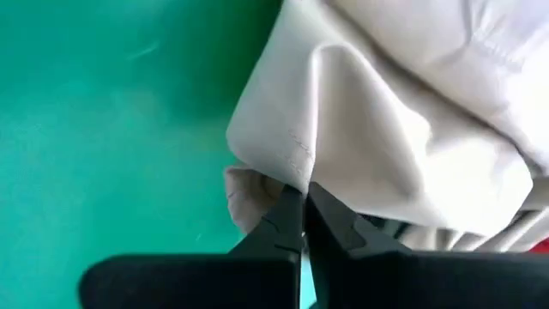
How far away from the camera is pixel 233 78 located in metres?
0.16

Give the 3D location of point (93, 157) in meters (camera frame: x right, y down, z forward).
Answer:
(-0.091, 0.001, 0.140)

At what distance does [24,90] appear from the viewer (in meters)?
0.11

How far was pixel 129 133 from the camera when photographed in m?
0.14

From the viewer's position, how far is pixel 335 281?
69 mm

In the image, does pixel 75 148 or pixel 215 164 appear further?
pixel 215 164

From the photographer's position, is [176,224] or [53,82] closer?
[53,82]

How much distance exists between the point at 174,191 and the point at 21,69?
0.10m

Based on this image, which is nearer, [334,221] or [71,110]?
[334,221]

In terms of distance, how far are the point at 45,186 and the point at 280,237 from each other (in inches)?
5.21

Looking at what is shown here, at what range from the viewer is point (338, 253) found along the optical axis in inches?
2.56

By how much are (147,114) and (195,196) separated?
0.07m

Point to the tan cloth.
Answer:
[377,136]

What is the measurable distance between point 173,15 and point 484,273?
145 millimetres

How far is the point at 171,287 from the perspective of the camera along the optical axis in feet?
0.12

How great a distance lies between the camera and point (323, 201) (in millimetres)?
86

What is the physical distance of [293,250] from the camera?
0.06m

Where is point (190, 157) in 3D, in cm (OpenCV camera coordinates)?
(-5.1, 0.1, 17.1)
